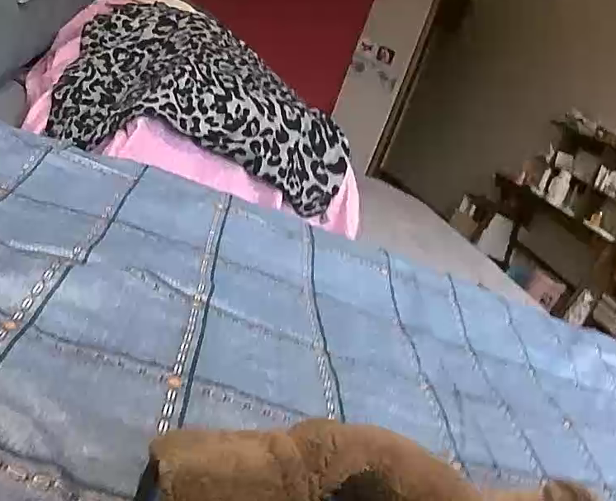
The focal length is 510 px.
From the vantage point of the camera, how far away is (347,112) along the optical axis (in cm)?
400.1

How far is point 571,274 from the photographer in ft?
10.31

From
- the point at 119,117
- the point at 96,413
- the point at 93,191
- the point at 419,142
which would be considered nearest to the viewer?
the point at 96,413

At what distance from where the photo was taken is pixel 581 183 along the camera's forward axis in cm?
320.6

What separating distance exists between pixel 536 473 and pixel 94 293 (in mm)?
479

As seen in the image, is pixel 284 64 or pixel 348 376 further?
pixel 284 64

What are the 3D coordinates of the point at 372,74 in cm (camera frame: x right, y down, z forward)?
(55.4, -145.3, 398.4)

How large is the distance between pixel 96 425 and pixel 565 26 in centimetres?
476.3

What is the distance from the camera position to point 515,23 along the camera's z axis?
4320 mm

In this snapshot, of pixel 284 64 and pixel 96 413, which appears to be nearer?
pixel 96 413

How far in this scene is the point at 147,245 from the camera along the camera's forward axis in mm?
537

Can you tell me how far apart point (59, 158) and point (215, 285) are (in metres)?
0.30

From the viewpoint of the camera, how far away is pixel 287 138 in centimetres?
111.0

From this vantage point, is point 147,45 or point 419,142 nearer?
point 147,45

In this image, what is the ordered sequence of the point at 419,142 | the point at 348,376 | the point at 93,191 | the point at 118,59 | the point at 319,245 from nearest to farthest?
the point at 348,376
the point at 93,191
the point at 319,245
the point at 118,59
the point at 419,142

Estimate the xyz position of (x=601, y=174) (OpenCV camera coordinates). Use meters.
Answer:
(2.006, -0.604, 3.035)

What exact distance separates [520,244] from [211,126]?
3291 mm

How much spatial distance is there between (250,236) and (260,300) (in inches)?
5.69

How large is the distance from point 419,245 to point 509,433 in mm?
1488

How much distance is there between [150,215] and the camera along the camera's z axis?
1.977 feet

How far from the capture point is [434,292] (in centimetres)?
78.9

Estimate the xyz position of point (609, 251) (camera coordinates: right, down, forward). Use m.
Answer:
(1.825, -0.082, 2.679)

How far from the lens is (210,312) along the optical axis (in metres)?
0.47
